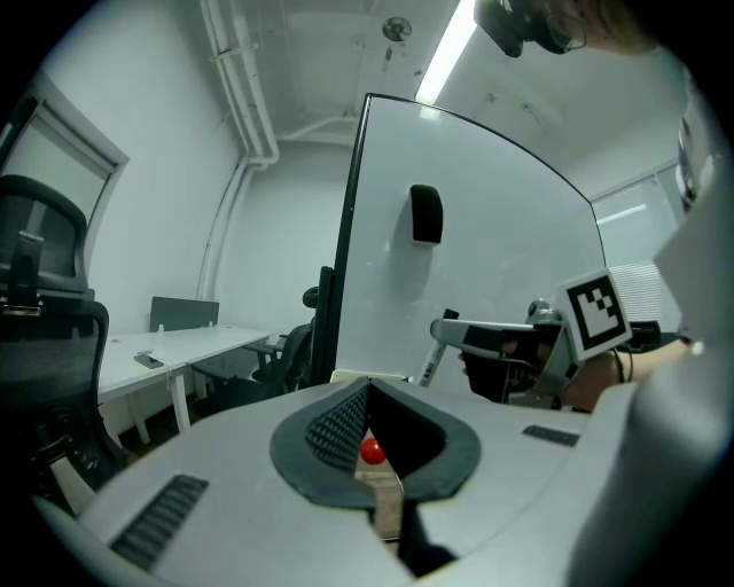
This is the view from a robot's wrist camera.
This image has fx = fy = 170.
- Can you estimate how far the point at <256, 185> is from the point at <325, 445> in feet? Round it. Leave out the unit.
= 9
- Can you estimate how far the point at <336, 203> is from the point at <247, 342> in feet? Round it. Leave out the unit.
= 5
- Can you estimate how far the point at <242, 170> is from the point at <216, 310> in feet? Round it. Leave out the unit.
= 5
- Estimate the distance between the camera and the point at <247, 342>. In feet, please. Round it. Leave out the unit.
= 4
